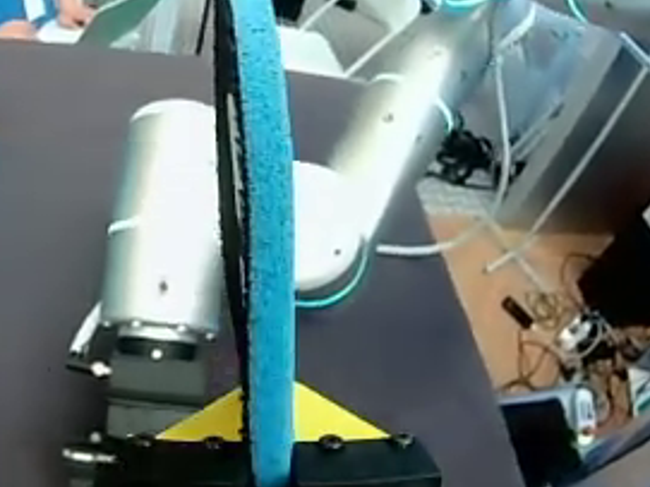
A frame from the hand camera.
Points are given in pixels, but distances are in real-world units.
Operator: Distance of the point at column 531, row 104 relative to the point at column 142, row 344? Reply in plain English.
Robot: approx 261 centimetres
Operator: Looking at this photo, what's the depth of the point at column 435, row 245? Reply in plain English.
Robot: Roughly 72 centimetres.
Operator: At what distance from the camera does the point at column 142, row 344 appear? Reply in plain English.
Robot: Looks like 35 centimetres.
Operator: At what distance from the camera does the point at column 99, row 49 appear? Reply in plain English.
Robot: I'd estimate 80 centimetres.
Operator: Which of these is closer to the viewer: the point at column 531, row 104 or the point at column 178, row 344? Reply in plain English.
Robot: The nearer one is the point at column 178, row 344.
